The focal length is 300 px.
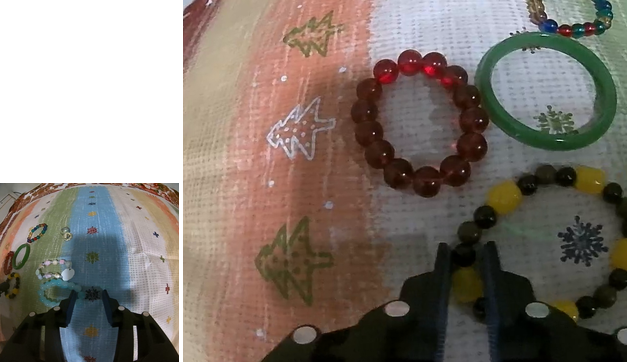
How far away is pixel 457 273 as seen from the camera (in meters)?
0.113

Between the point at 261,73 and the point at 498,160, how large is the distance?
0.156 meters

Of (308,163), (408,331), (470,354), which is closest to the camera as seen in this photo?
(408,331)

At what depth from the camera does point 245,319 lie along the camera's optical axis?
0.120 m

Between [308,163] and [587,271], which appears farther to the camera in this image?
[308,163]

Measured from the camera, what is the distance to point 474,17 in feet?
0.514

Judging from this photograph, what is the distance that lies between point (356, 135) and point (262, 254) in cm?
7.3

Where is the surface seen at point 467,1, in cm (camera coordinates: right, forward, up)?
(3.4, 16.2, 11.3)

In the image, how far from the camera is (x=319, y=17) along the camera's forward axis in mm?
178

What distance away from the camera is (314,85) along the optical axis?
0.518 ft

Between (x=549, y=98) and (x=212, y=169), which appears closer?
(x=549, y=98)

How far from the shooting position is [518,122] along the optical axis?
0.423ft

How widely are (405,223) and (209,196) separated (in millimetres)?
119

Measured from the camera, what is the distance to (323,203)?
13.3 centimetres

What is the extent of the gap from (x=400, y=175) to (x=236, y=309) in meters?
0.107

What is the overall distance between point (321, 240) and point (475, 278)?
0.221ft

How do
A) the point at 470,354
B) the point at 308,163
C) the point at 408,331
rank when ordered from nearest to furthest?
1. the point at 408,331
2. the point at 470,354
3. the point at 308,163

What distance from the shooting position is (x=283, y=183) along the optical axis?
0.461 feet

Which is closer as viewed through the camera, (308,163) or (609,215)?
(609,215)

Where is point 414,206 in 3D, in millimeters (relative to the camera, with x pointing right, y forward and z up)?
(4, 126, -11)

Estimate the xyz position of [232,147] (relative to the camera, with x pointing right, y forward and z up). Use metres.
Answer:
(-0.103, 0.155, 0.019)

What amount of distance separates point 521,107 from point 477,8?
3.05 inches

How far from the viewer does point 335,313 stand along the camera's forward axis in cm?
11.5
